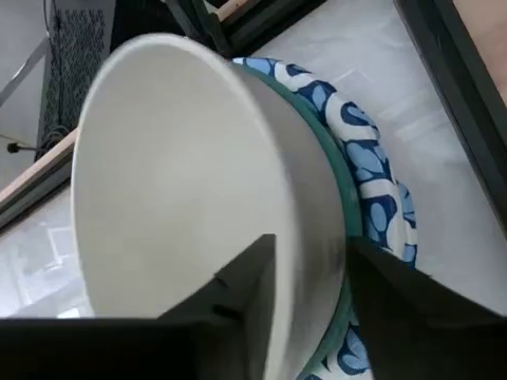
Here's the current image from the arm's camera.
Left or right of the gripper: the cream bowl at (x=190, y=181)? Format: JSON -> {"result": "left"}
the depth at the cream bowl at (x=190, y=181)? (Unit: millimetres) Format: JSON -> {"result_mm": 188}
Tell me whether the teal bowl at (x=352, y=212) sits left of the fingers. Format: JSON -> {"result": false}
